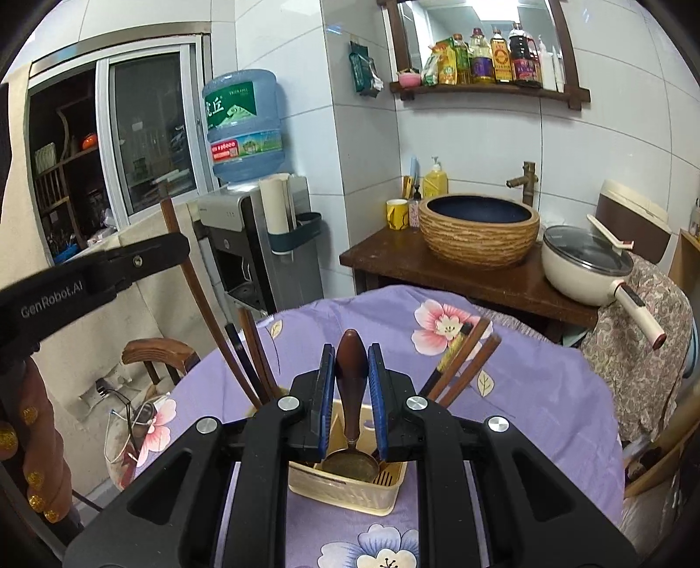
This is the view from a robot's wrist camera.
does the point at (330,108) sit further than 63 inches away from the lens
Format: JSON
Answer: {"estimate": false}
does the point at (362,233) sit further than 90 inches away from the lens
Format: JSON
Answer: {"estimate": false}
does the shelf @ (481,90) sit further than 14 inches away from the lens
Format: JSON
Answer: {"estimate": true}
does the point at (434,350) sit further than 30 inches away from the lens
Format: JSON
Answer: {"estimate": false}
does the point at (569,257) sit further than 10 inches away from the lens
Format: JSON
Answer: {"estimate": true}
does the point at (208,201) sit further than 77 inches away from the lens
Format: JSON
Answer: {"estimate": false}
